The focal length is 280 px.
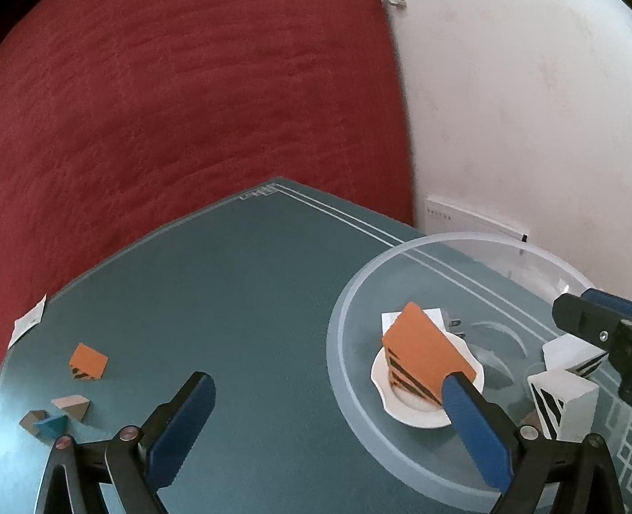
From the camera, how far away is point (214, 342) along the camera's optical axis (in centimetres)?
20.2

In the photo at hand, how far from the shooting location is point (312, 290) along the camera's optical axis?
0.231 metres

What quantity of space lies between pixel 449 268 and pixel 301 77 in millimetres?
602

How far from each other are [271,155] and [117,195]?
36.0cm

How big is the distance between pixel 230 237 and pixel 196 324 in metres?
0.167

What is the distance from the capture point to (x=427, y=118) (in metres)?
0.753

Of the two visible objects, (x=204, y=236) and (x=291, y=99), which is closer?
(x=204, y=236)

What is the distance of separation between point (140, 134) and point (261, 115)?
10.72 inches

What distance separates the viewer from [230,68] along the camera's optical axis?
1.625 feet

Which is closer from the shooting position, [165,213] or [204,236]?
[204,236]

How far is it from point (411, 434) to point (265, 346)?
116 mm

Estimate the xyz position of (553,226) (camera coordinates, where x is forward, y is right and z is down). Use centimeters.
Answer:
(54.0, 62.5, -10.3)

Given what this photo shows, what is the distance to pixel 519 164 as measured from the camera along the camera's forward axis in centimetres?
56.5

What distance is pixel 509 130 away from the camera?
21.47 inches

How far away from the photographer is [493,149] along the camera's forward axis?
615 mm

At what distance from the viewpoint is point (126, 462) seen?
0.039m

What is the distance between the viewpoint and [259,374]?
16.7 centimetres

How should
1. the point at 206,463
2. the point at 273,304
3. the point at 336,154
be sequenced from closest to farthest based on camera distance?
1. the point at 206,463
2. the point at 273,304
3. the point at 336,154

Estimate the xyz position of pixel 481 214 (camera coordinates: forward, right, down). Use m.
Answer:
(0.743, 0.504, -0.142)

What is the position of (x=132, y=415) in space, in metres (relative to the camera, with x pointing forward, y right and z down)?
(0.150, -0.141, 0.112)

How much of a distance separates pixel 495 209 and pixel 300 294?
2.404ft

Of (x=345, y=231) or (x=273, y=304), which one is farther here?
(x=345, y=231)

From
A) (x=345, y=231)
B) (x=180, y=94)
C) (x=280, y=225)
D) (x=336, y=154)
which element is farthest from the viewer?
(x=336, y=154)
